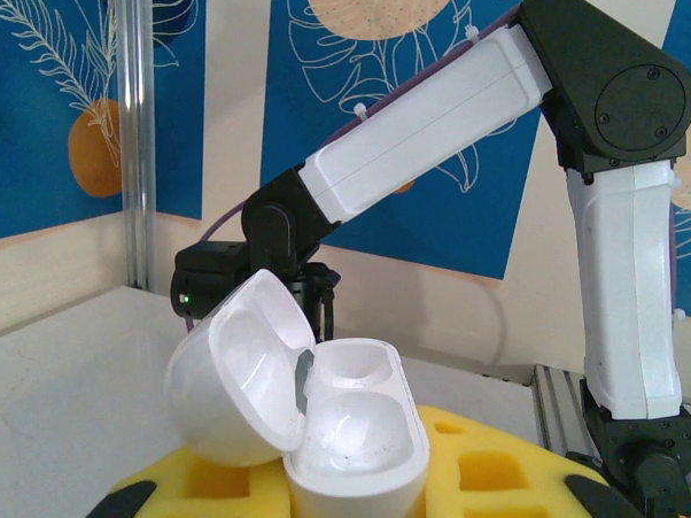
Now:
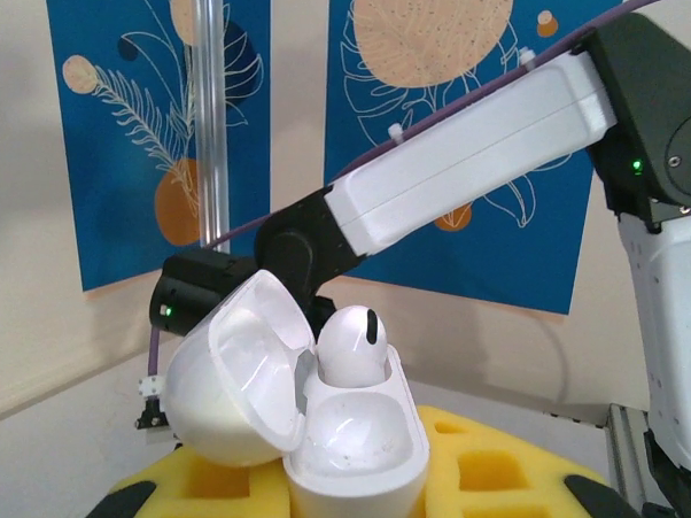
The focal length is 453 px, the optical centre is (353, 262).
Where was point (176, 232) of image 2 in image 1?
[93, 181]
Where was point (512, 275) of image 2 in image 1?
[452, 239]
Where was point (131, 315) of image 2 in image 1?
[38, 272]
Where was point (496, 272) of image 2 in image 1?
[436, 237]
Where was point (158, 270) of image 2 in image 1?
[73, 223]
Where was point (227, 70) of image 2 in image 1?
[156, 1]
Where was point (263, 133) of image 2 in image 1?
[196, 78]
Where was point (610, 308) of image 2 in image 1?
[541, 274]
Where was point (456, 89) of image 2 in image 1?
[406, 45]
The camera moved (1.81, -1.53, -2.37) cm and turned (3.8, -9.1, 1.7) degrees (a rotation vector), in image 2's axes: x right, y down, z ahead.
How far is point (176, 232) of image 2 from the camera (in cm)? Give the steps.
Same point in image 1: (93, 181)
Lens distortion: small
Corrected for the turn = (93, 181) rotated by (-3.8, 9.1, -1.7) degrees = (181, 223)
Shift in y = 223 - 232 = -9 px, too small to triangulate
Depth ≈ 83.6 cm
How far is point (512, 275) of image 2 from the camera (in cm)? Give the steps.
Same point in image 1: (452, 239)
Lens distortion: small
Corrected for the turn = (452, 239) rotated by (-3.8, 9.1, -1.7) degrees = (530, 265)
Shift in x = 530 - 512 = 18 px
Pixels from centre = 530 - 353 = 177 px
Depth = (focal length · move right - pixels from centre · move ahead) / shift = (453 · 1.81 - 177 · (-2.37)) / 18 = (819.93 - (-419.49)) / 18 = 1239.42 / 18 = 68.9 cm
